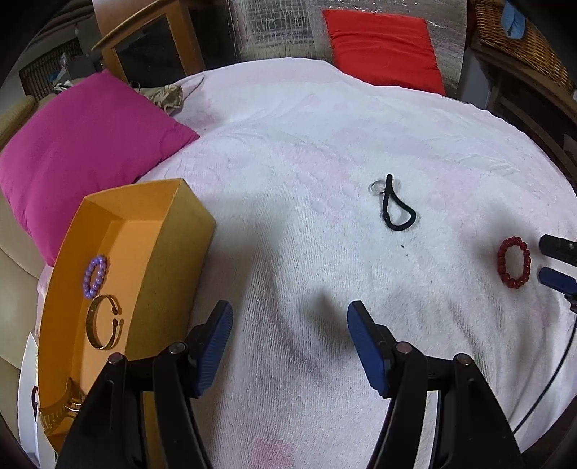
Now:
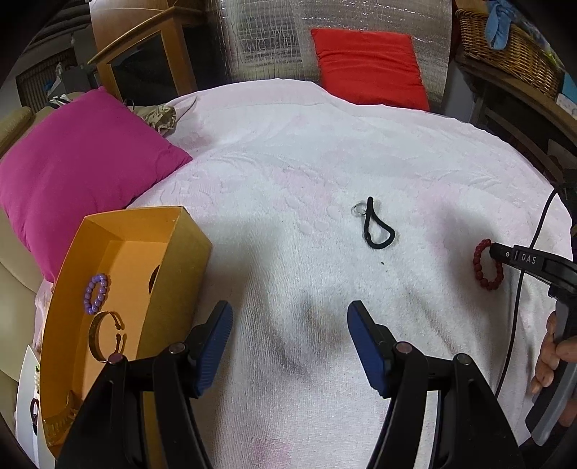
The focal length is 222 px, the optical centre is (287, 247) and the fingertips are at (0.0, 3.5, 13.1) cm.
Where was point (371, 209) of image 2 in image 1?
[390, 188]
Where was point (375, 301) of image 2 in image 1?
[395, 288]
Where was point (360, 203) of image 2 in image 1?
[377, 181]
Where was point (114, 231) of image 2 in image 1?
[114, 210]
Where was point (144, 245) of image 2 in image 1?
[144, 224]
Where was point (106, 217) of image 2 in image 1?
[105, 196]
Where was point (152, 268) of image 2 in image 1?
[151, 249]
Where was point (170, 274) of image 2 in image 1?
[167, 254]
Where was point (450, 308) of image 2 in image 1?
[473, 300]
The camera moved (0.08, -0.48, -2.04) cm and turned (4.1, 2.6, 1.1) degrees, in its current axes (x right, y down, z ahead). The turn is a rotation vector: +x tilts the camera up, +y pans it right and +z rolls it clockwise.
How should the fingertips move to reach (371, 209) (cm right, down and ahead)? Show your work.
In image 1: (390, 188)
Lens distortion: too large to triangulate
Depth by eye ≈ 23.4 cm
Right of the camera ≈ 9.4 cm
Down from the camera ≈ -4.2 cm
From the fingertips = (right, down, depth) − fingertips = (9.4, -4.2, 23.4) − (0.0, 3.5, 13.1) = (9.4, -7.7, 10.3) cm
Between the fingers? no
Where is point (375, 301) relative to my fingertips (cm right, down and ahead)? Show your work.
In image 1: (395, 288)
Lens distortion: too large to triangulate
Depth by eye ≈ 17.7 cm
Right of the camera ≈ 7.6 cm
Down from the camera ≈ 4.7 cm
From the fingertips = (right, down, depth) − fingertips = (7.6, 4.7, 17.7) − (0.0, 3.5, 13.1) = (7.6, 1.2, 4.6) cm
Between the fingers? no
